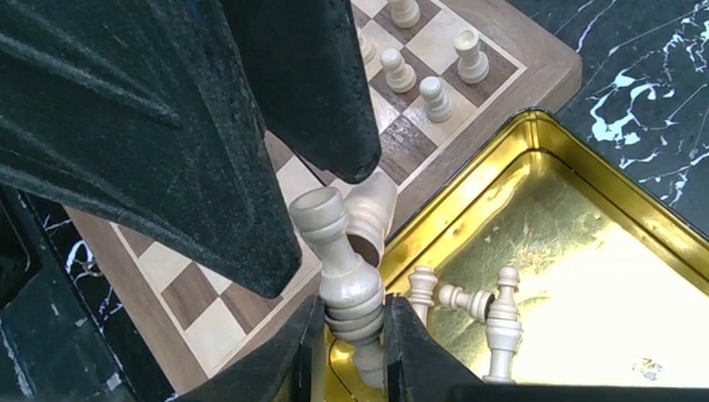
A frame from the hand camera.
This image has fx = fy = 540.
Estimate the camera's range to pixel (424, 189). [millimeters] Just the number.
287
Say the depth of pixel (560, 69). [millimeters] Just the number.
280
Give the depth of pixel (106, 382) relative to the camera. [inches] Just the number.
14.2
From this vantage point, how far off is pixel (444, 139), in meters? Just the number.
0.292
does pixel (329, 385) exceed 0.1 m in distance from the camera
Yes.
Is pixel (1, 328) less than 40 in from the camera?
Yes.
